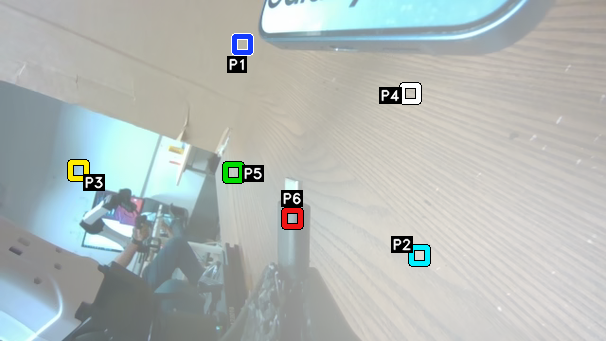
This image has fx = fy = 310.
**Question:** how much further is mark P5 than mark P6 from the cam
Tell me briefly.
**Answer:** by 54.8 centimetres

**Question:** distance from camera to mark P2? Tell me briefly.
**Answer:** I'd estimate 16.5 centimetres.

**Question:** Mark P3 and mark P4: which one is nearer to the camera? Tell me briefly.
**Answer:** Mark P4 is nearer the lens.

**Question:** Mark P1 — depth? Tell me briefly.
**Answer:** 72.2 centimetres, roughly.

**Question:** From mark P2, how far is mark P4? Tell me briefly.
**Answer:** About 10.9 centimetres.

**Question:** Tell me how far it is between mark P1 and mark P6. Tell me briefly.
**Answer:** Straight line: 71.7 centimetres.

